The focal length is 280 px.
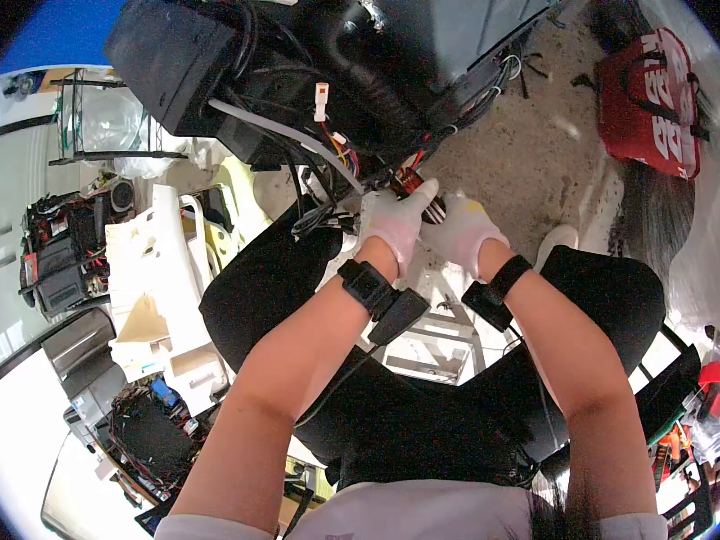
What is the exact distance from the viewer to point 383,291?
0.280 meters

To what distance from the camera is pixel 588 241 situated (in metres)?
0.567

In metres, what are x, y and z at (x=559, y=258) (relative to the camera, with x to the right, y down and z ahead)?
(0.475, -0.033, 0.541)

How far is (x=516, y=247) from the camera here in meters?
0.653

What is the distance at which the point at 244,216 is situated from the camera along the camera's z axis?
0.857 m

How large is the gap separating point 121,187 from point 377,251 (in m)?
1.353

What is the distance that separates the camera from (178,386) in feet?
1.624

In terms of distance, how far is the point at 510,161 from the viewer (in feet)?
1.946

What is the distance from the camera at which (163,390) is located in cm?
105.4

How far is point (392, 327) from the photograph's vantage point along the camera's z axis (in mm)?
287

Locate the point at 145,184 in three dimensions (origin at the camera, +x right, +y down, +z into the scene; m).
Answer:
(-0.958, -0.397, 0.928)

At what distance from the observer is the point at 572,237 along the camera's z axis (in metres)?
0.562

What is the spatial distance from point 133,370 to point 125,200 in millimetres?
803

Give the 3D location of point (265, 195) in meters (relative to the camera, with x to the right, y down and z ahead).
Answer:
(-0.290, -0.230, 0.800)
